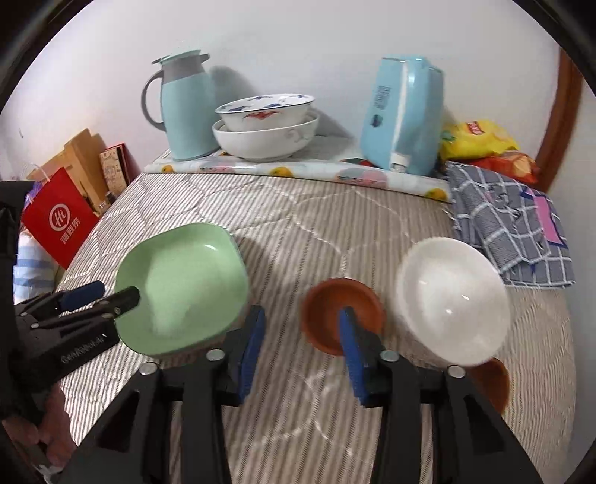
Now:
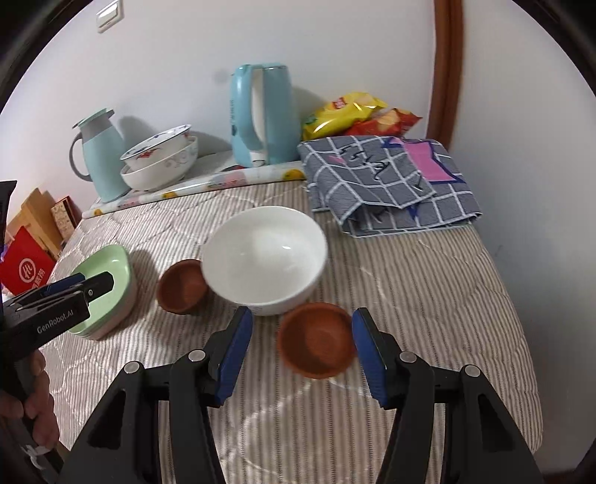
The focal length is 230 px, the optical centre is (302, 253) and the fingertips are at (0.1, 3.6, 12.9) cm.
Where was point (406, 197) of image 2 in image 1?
[533, 253]
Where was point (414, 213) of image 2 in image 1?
[533, 270]
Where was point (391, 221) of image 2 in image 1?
[519, 273]
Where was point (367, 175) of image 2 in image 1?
[508, 221]
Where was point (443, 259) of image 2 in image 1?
[544, 318]
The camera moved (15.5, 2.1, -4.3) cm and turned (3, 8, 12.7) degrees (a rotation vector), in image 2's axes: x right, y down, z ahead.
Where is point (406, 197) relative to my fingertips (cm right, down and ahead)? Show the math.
Match in image 1: (533, 253)
Lens distortion: too large to triangulate
Estimated depth: about 30.1 cm
Right of the camera: about 15.1 cm
Down from the camera: about -8.1 cm
From the fingertips = (right, down, depth) - fingertips = (15.1, -8.1, 30.1) - (0.1, 3.6, 12.9) = (15.0, -11.7, 17.2) cm
Between the fingers? no
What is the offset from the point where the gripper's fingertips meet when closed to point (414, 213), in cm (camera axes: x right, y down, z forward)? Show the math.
Match in image 1: (533, 270)
Lens distortion: too large to triangulate
Estimated depth: about 30.5 cm
Right of the camera: about 16.4 cm
Down from the camera: about -5.9 cm
From the fingertips = (right, down, depth) - fingertips = (16.4, -5.9, 30.5) - (0.1, 3.6, 12.9) = (16.3, -9.5, 17.6) cm
Between the fingers? no
